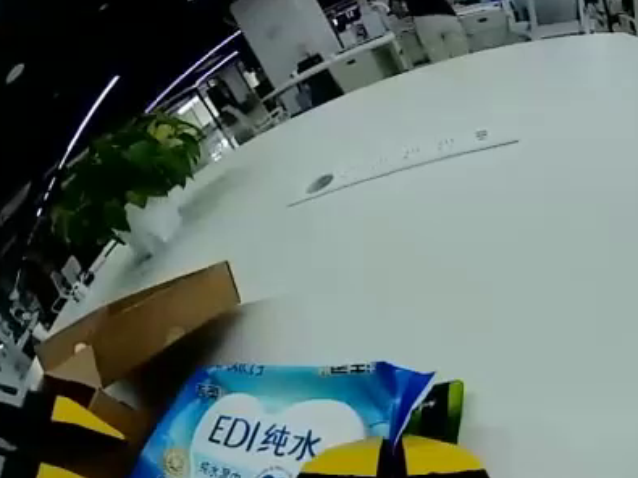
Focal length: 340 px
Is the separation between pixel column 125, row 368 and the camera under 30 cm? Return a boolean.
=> true
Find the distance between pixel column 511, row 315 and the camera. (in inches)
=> 6.4 in
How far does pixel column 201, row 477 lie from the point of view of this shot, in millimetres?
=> 138 mm
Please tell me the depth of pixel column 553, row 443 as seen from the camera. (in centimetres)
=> 9.9 cm
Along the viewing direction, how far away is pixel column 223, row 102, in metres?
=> 5.762 m
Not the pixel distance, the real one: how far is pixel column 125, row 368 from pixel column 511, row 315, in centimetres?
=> 24.2 cm
